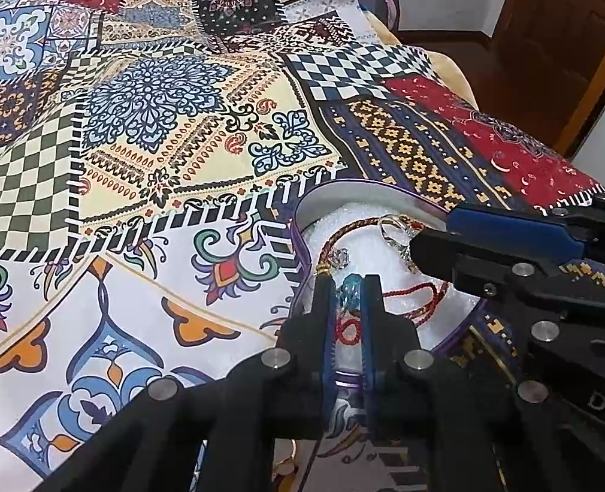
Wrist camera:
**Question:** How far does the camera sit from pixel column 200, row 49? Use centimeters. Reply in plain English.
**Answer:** In camera coordinates, pixel column 200, row 49 has a depth of 43.4 cm.

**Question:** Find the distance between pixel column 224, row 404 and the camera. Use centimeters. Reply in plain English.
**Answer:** Pixel column 224, row 404 sits 6.9 cm from the camera.

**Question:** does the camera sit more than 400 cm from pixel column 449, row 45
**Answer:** No.

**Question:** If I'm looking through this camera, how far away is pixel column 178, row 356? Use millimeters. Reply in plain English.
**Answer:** The z-distance from the camera to pixel column 178, row 356 is 159 mm.

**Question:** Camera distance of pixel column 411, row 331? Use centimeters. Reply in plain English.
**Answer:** Pixel column 411, row 331 has a depth from the camera of 9.4 cm.

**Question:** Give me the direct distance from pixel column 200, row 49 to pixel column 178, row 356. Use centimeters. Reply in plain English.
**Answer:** The vector from pixel column 200, row 49 to pixel column 178, row 356 has a length of 42.3 cm.

